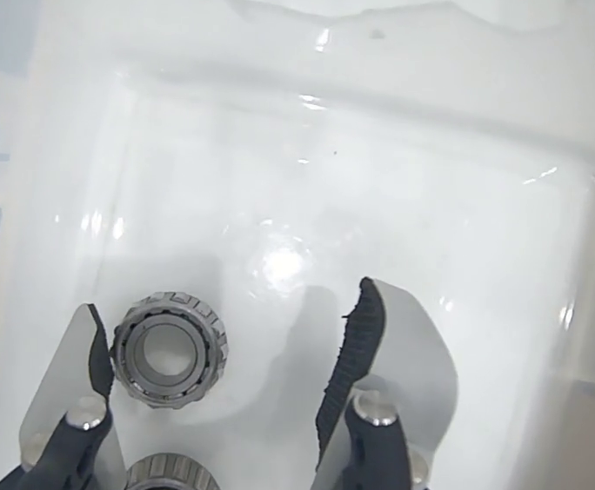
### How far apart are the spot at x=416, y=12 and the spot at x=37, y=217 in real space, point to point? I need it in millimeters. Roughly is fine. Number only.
146

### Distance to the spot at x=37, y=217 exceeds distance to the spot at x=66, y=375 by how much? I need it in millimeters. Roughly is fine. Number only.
47

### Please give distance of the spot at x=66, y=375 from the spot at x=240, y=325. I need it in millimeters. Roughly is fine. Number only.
63

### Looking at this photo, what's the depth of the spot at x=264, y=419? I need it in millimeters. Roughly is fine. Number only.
138

